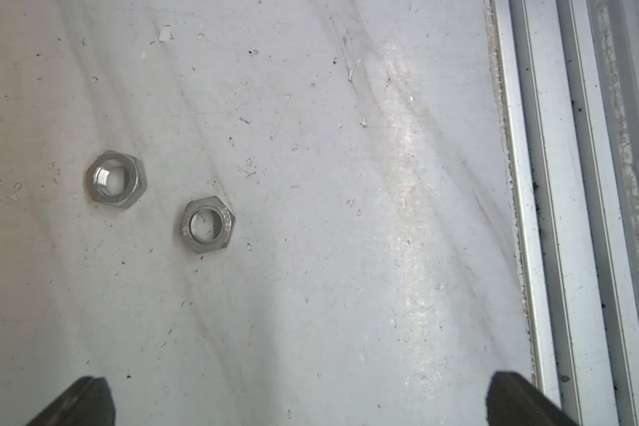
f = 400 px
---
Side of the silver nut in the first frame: left.
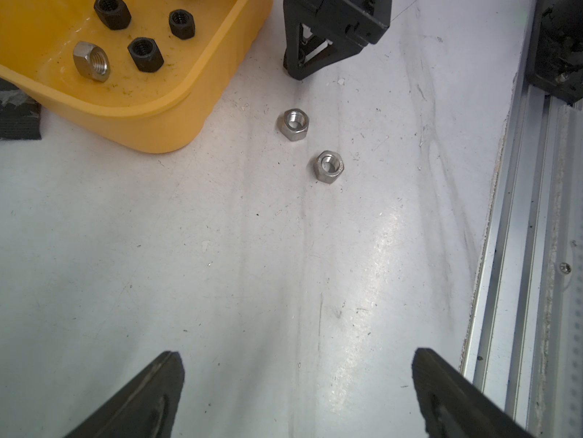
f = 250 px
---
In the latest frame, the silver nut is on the left.
